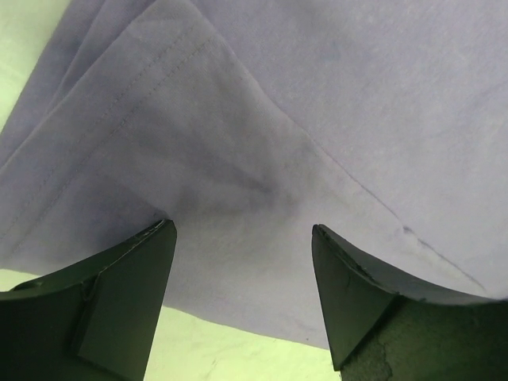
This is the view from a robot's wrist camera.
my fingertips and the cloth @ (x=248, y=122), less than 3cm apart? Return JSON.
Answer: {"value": false}
